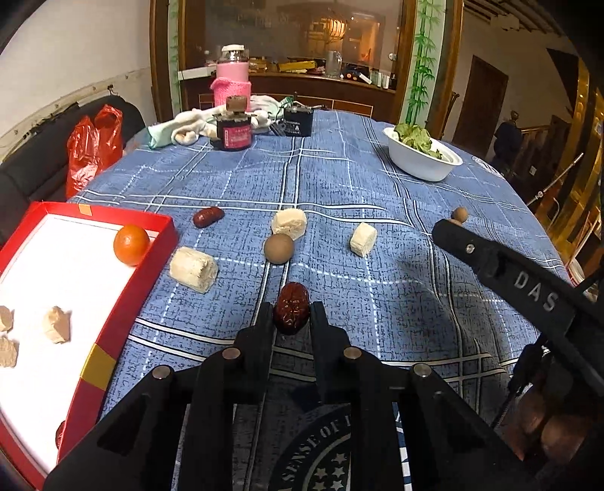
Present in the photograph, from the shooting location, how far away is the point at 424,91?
2.995ft

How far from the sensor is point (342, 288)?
175 mm

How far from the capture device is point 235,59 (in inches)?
13.60

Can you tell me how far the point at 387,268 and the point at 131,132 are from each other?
1440 mm

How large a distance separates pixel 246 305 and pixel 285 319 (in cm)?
5.3

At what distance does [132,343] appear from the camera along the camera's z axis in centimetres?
12.5

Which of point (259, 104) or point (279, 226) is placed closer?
point (279, 226)

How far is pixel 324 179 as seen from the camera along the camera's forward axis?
28.3cm

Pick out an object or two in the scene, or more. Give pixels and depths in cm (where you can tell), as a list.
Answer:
- pink bottle (231,77): 36.3 cm
- dark red date (291,307): 11.7 cm
- brown ball (278,247): 17.5 cm
- black cup (298,121): 38.4 cm
- red plastic bag (93,147)
- dark jar (234,132): 32.4 cm

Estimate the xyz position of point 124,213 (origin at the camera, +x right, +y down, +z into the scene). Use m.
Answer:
(-0.163, -0.033, 0.184)

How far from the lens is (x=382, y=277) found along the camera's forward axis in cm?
18.4

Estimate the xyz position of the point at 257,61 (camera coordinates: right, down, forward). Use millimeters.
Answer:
(-188, -1043, 989)

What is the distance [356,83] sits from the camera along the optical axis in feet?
2.920

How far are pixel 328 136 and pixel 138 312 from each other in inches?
16.28

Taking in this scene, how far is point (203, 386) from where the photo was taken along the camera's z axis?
60mm

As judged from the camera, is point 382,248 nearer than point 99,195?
Yes

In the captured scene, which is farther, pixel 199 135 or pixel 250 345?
pixel 199 135

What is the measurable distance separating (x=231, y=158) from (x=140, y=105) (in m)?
1.573
